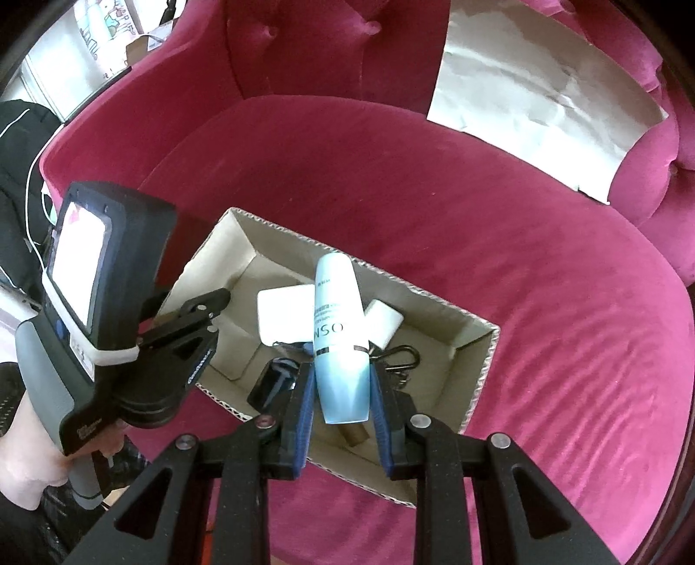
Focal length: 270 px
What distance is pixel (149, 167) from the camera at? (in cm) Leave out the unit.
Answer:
32.6
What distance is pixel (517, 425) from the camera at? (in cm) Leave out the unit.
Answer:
17.6
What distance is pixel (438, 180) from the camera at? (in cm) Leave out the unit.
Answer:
26.1
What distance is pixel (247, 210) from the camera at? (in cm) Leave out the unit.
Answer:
26.7
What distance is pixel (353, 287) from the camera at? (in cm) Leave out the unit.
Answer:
13.3
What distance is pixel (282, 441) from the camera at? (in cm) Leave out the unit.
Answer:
7.1
